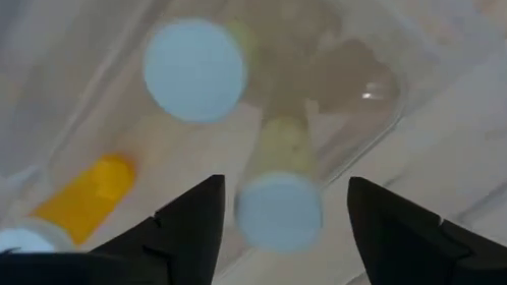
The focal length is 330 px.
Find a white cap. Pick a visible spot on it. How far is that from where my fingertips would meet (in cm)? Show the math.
Where the fingertips would meet: pixel (293, 194), depth ~ 11.0 cm
White cap: pixel (195, 66), depth ~ 8.3 cm
Ahead = object depth - fingertip depth = 8.3 - 11.0 = -2.7 cm
Right of the fingertips ~ -2.7 cm
Down from the fingertips ~ -3.7 cm
Straight-line distance = sqrt(ahead**2 + right**2 + down**2) = sqrt((-2.7)**2 + (-2.7)**2 + (-3.7)**2) = 5.3 cm
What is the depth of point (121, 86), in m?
0.156
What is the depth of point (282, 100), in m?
0.152
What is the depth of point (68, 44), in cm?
15.0
